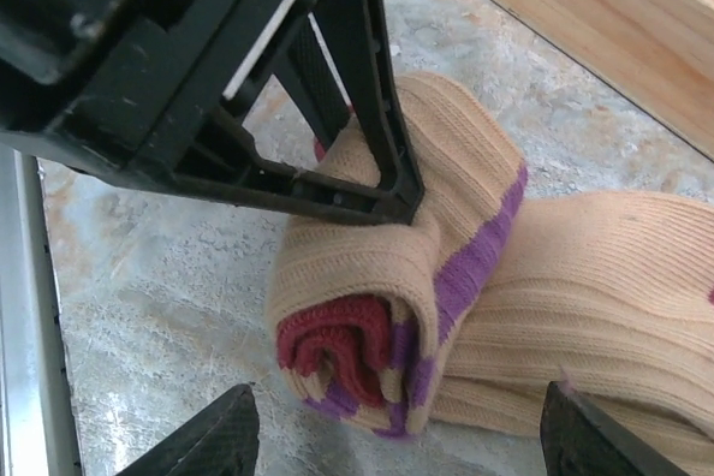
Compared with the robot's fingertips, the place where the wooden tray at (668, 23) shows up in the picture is higher.
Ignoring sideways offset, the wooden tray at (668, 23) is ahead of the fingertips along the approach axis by 13.8cm.
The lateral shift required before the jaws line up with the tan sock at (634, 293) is 6.7cm to the right.
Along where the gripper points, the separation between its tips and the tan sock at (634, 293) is 4.2cm.
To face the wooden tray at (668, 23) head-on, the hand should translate 10.9cm to the right and 6.8cm up.
